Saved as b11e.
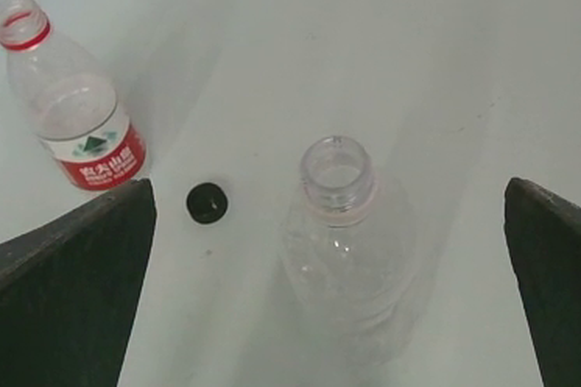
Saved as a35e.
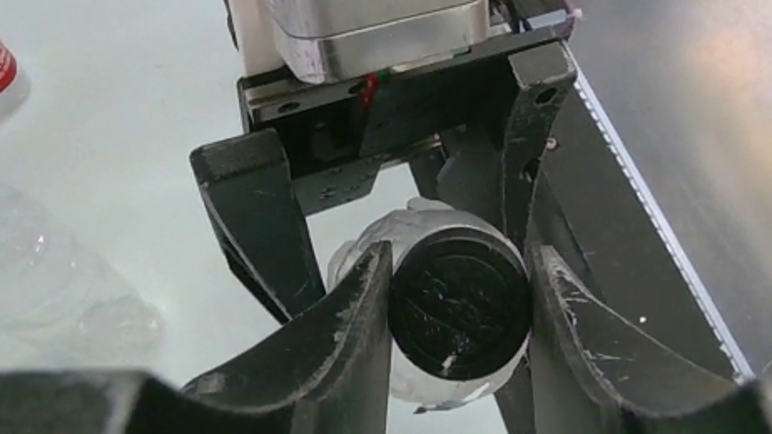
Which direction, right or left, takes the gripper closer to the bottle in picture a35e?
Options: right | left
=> left
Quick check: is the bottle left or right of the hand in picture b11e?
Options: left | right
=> left
